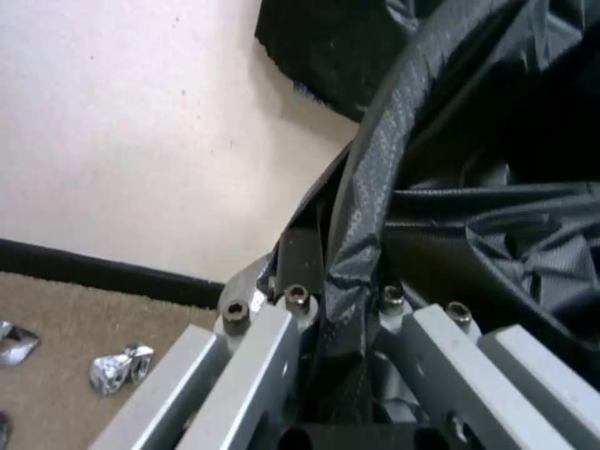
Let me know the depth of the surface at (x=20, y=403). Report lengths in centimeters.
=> The surface at (x=20, y=403) sits 44.0 cm from the camera.
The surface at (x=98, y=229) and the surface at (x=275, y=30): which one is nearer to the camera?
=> Of the surface at (x=98, y=229) and the surface at (x=275, y=30), the shallower in depth is the surface at (x=275, y=30).
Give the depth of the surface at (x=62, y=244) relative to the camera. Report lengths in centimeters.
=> The surface at (x=62, y=244) sits 52.6 cm from the camera.
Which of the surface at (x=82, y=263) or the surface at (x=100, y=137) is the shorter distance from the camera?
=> Between the surface at (x=82, y=263) and the surface at (x=100, y=137), the lens is nearest to the surface at (x=100, y=137).
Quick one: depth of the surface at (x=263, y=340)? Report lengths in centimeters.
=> From where the picture was taken, the surface at (x=263, y=340) is about 8.2 cm away.
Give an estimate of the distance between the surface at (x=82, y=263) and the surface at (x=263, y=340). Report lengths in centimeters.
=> The surface at (x=82, y=263) and the surface at (x=263, y=340) sit about 59.8 cm from each other.
